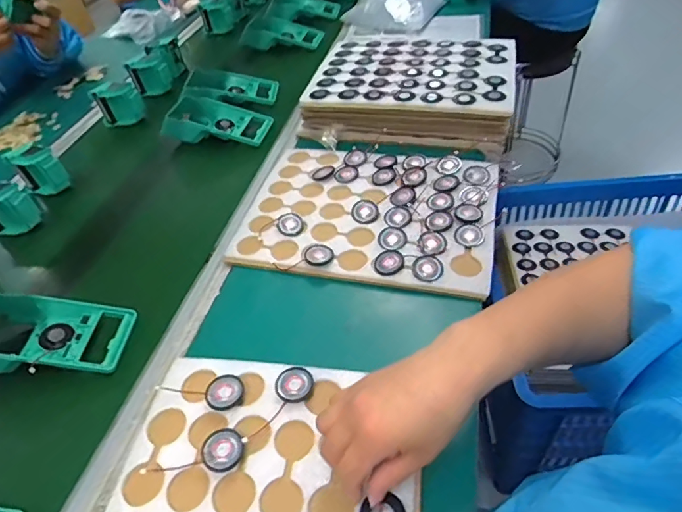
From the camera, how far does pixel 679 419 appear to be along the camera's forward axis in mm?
219

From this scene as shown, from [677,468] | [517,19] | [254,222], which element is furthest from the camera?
[517,19]

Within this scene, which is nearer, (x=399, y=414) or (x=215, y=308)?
(x=399, y=414)

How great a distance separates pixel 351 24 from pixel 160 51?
0.46 metres

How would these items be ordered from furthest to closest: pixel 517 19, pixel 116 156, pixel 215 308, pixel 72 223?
pixel 517 19 → pixel 116 156 → pixel 72 223 → pixel 215 308

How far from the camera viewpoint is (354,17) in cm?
113.6

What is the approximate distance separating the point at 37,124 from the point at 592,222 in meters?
1.18

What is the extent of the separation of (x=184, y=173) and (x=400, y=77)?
1.319 ft

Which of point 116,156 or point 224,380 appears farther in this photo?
point 116,156

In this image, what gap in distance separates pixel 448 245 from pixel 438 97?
284 mm

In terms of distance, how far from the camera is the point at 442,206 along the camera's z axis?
609mm

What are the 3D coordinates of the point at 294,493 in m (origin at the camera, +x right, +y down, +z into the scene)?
(-0.037, 0.188, 0.361)

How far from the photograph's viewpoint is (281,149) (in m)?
0.79

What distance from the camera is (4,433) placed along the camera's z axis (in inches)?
18.75

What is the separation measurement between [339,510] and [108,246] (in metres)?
0.59

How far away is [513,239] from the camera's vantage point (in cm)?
91.6

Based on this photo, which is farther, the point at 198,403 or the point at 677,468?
the point at 198,403

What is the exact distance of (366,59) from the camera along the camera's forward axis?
2.704 ft

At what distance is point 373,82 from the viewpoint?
2.469 ft

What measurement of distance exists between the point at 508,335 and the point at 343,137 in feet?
1.63

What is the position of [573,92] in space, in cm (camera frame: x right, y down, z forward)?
(85.3, -59.9, 167.6)

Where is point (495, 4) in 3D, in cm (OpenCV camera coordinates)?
(46.0, -74.9, 136.0)

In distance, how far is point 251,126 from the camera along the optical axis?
839 mm
